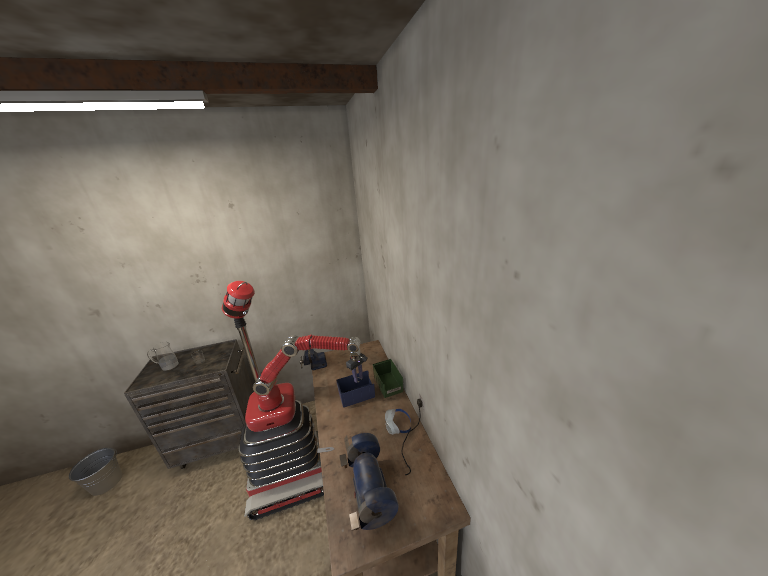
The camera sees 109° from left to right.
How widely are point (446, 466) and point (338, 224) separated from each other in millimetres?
1954

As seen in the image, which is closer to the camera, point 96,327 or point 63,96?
point 63,96

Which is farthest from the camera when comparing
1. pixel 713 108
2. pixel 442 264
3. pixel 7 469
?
pixel 7 469

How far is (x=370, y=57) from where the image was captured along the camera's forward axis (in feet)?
4.128

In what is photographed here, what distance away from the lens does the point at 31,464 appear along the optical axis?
243.0 centimetres

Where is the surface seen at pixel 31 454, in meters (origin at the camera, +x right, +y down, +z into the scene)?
(-3.081, 1.455, 2.399)

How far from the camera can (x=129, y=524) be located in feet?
6.809

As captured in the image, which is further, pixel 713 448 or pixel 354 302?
pixel 354 302

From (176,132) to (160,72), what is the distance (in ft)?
3.069

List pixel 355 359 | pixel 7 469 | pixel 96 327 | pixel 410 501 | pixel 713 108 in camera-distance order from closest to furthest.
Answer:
pixel 713 108, pixel 410 501, pixel 355 359, pixel 96 327, pixel 7 469

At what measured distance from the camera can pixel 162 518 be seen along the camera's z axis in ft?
6.881

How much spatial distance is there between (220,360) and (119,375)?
94.2 centimetres

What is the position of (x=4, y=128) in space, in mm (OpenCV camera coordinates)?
(-2297, -965, 1662)

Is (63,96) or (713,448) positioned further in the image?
(63,96)

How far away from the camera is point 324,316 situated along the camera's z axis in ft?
8.992

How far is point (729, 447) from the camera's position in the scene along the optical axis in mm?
364

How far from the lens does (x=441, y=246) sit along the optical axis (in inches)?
40.92

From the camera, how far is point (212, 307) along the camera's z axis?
239.5 cm

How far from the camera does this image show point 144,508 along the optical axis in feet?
7.123

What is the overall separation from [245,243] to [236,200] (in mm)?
342

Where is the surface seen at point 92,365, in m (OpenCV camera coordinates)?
(-2.424, 0.644, 2.283)

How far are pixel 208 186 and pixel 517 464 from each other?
2.488m

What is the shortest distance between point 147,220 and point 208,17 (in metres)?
1.718
